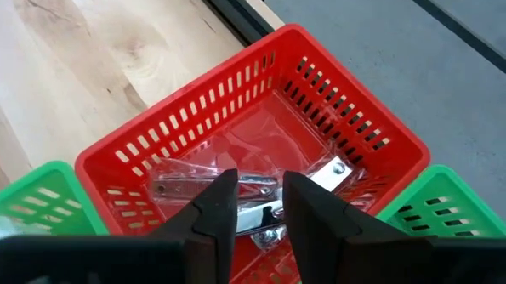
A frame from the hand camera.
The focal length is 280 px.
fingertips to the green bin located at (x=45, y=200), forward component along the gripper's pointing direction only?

2.7 cm.

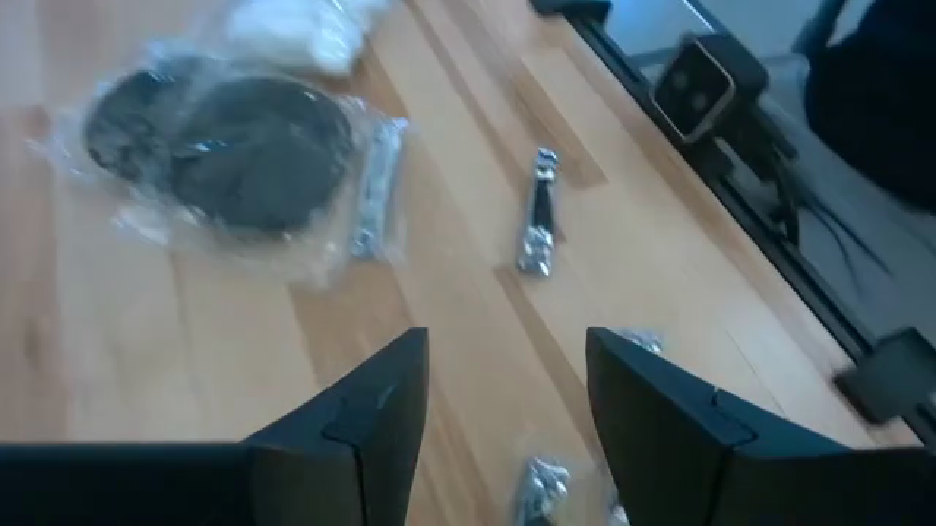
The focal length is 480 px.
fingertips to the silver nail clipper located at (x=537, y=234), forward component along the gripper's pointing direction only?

12.1 cm.

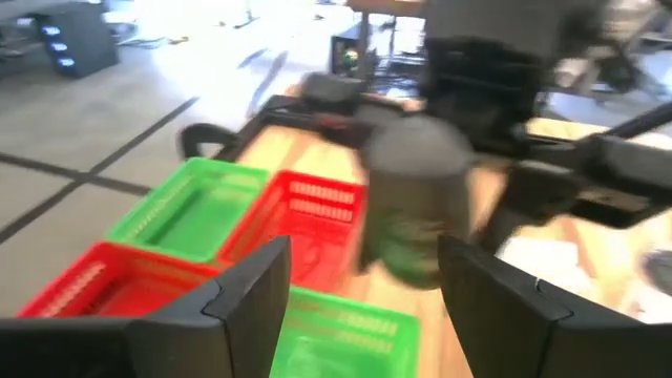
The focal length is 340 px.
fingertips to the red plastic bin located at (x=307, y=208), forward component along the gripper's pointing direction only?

30.2 cm.

